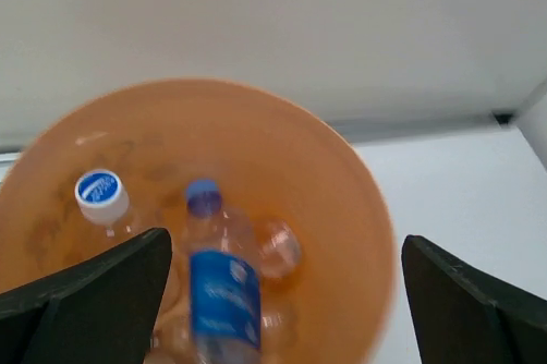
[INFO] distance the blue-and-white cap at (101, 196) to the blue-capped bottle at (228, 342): 12 cm
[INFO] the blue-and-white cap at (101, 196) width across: 3 cm
